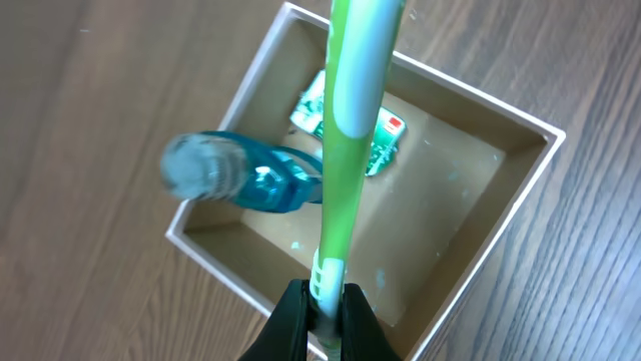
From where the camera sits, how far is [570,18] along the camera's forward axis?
25.6 centimetres

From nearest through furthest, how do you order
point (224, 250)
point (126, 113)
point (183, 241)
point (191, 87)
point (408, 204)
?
point (183, 241), point (224, 250), point (408, 204), point (191, 87), point (126, 113)

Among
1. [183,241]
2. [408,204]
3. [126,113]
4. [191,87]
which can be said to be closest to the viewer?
[183,241]

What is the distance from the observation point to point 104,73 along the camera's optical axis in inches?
15.28

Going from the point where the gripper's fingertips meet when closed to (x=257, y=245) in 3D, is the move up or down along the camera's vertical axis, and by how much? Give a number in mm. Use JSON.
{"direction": "down", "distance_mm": 25}

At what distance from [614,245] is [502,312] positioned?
9.8cm

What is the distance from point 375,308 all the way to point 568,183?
0.625ft

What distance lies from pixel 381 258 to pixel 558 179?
0.157 m

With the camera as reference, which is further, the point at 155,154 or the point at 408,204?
the point at 155,154

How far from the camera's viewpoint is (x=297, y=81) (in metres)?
0.279

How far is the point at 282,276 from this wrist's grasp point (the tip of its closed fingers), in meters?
0.184

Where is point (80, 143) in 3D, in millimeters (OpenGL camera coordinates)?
(-298, 46, -398)

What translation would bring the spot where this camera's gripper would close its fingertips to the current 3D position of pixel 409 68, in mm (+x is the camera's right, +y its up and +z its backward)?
(55, 104, -106)

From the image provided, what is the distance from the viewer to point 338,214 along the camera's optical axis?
7.8cm

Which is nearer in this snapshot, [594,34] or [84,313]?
[594,34]

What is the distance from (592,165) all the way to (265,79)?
0.259 m

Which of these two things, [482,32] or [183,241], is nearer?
[183,241]

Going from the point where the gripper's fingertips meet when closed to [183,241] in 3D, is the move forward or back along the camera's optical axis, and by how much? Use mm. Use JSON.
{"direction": "forward", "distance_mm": 141}

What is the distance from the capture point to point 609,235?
0.816 ft

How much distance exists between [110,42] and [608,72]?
50.1cm

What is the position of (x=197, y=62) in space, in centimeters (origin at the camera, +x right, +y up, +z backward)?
(-13.5, 12.9, -35.2)

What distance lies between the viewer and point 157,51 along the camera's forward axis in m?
0.367

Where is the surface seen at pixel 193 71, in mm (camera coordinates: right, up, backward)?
(-140, 120, -353)

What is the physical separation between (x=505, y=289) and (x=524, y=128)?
0.148 meters

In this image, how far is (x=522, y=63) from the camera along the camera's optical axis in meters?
0.265

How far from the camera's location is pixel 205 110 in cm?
34.9

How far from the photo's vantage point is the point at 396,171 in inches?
11.46
